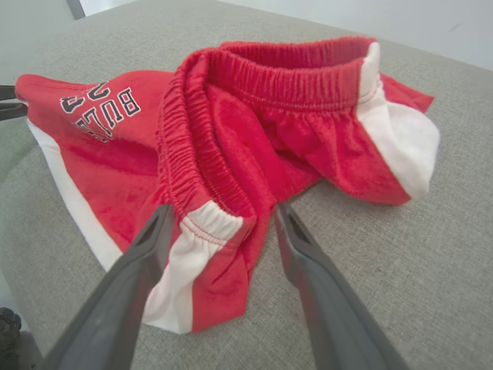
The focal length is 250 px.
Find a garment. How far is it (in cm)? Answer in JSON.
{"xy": [212, 137], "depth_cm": 12.4}
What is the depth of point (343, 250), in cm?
13.5
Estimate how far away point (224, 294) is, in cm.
12.1
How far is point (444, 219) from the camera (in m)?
0.138
